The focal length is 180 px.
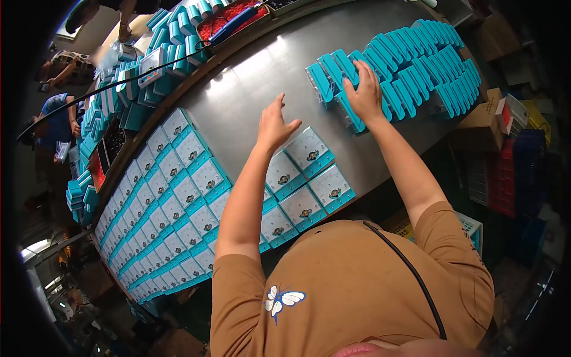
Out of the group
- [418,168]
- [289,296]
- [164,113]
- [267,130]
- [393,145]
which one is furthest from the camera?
[164,113]

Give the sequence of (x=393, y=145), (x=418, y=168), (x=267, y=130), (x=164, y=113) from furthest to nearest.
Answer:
(x=164, y=113) > (x=267, y=130) > (x=393, y=145) > (x=418, y=168)

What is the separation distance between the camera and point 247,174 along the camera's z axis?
34.5cm

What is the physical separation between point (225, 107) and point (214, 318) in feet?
1.904

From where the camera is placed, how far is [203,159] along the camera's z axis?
0.534 meters

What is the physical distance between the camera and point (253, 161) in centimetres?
35.2

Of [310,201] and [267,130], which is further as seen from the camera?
[310,201]

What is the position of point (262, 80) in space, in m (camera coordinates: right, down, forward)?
(-0.098, -0.337, 0.519)

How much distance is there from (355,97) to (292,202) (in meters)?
0.331

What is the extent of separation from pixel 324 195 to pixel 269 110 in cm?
28.3

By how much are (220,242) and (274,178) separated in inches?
10.54

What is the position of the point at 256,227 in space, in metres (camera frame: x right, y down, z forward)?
(-0.070, 0.083, 0.340)

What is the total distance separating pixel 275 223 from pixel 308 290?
34.0 centimetres

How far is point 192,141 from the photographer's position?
0.519 meters

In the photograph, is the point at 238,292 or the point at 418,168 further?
the point at 418,168

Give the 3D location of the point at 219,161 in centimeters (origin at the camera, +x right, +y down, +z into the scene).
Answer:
(-23.5, -7.1, 54.9)

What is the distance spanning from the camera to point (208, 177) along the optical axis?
535 millimetres

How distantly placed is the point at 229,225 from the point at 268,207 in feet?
0.770

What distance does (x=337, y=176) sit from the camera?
1.687ft

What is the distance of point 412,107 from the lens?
1.322 feet

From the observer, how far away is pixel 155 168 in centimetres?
54.5

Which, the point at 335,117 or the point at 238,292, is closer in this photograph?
the point at 238,292

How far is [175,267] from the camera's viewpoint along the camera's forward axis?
60.5 centimetres
